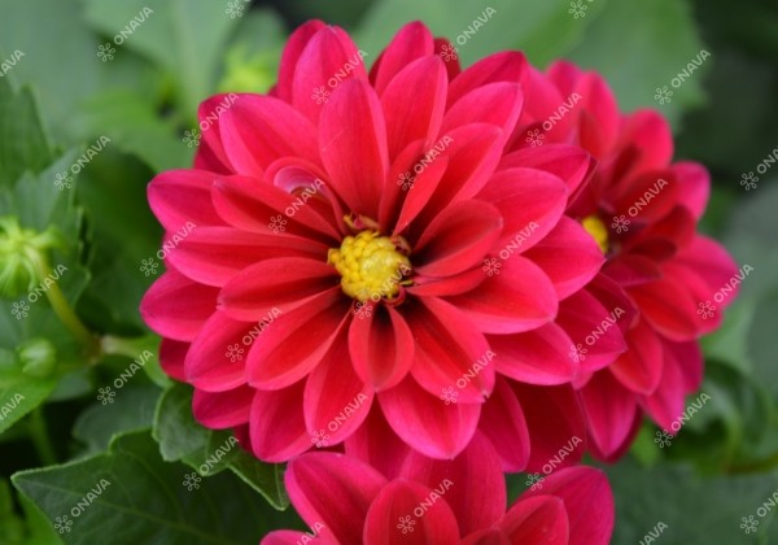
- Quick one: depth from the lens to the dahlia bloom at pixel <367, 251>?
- 0.342 metres
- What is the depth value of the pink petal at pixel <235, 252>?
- 0.333 metres
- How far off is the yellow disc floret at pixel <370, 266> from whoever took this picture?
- 0.340 metres
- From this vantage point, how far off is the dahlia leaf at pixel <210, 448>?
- 0.347 metres
